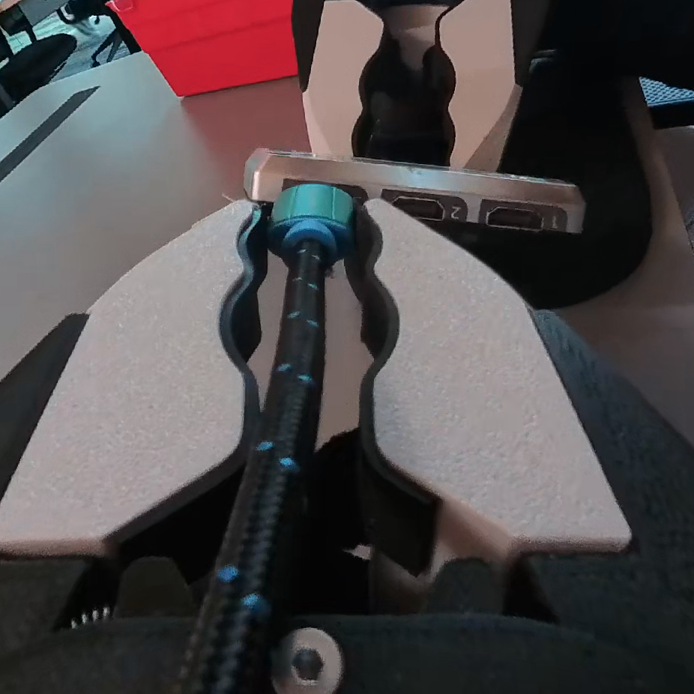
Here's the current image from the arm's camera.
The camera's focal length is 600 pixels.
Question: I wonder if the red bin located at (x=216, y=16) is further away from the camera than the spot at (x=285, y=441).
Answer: yes

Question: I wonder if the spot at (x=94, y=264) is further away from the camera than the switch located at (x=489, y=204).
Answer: yes

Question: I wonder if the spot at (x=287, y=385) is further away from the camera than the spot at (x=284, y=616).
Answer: yes

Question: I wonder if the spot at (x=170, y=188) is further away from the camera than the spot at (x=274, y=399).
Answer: yes

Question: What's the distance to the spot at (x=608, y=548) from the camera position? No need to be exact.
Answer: ~68 mm

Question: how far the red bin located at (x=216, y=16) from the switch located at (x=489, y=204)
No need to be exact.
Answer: ~392 mm

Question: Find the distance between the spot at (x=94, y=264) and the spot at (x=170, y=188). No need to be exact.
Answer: ~81 mm

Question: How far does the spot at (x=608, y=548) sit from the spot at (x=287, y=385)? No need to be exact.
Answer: ~40 mm

